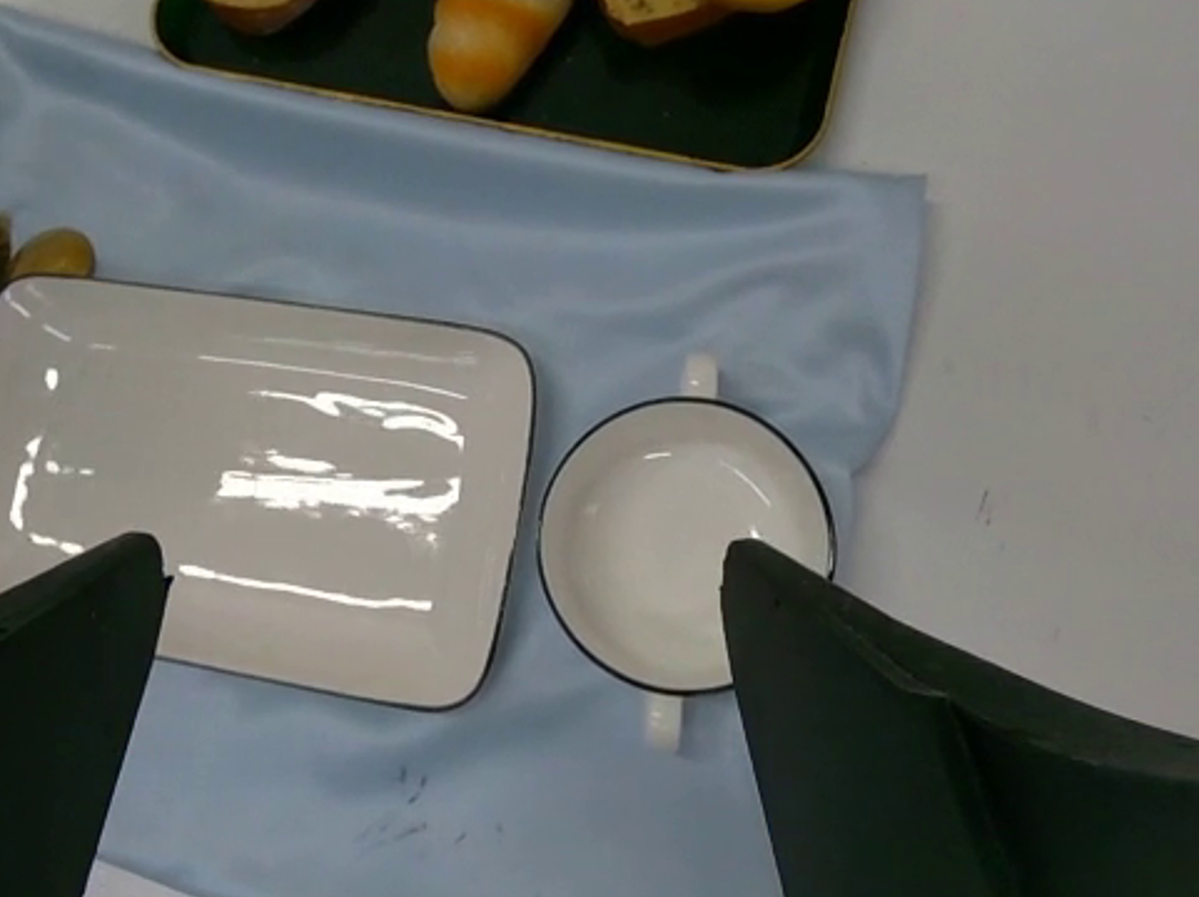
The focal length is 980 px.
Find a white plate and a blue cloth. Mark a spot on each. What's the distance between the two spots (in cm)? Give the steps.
White plate: at (317, 459), depth ≈ 41.0 cm
Blue cloth: at (499, 845), depth ≈ 38.5 cm
Gap in the image plane ≈ 17.0 cm
Depth gap = 41.0 - 38.5 = 2.5 cm
Distance = √(gap in the image plane² + depth gap²) = √(17.0² + 2.5²) = 17.2 cm
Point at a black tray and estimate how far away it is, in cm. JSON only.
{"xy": [739, 93], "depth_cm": 43.1}
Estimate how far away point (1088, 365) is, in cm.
39.2
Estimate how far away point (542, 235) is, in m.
0.423
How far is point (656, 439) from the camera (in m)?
0.372
